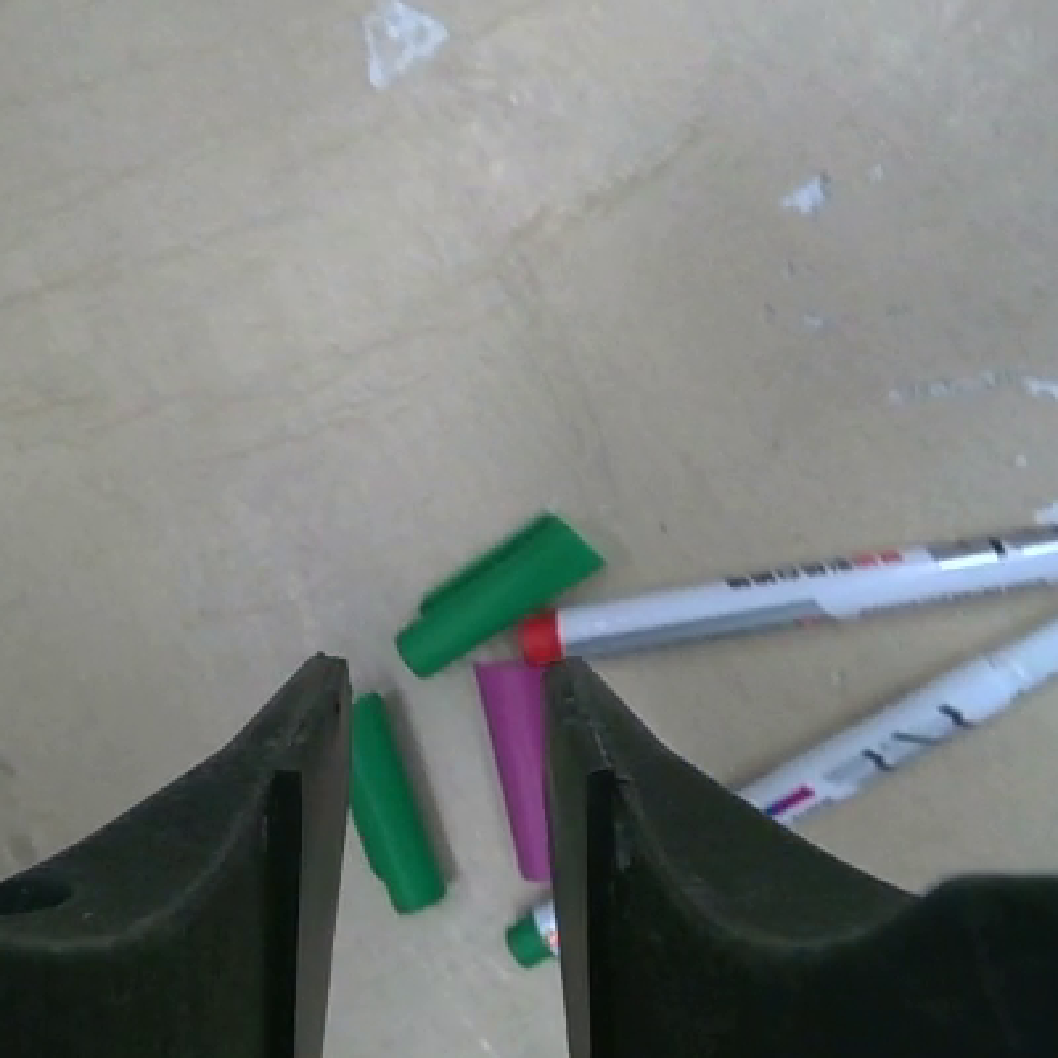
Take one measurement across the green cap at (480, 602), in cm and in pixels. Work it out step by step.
Real size: about 4.0 cm
Edges: (403, 655), (578, 536)
Size in pixels = sqrt((578 - 403)^2 + (655 - 536)^2) = 212 px
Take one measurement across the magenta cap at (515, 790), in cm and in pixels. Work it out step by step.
Real size: about 4.0 cm
Edges: (507, 662), (521, 873)
Size in pixels = sqrt((521 - 507)^2 + (873 - 662)^2) = 211 px
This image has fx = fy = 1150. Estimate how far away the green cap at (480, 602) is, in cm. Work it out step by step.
Depth = focal length * real size / size in pixels = 1150 * 4.0 / 212 = 21.7 cm
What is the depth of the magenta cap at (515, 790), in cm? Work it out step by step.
Depth = focal length * real size / size in pixels = 1150 * 4.0 / 211 = 21.8 cm
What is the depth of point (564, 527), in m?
0.21
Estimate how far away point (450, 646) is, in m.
0.22
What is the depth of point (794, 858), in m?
0.08
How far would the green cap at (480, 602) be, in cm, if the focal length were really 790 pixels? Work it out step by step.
Depth = focal length * real size / size in pixels = 790 * 4.0 / 212 = 14.9 cm
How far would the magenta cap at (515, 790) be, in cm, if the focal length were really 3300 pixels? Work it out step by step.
Depth = focal length * real size / size in pixels = 3300 * 4.0 / 211 = 62.6 cm
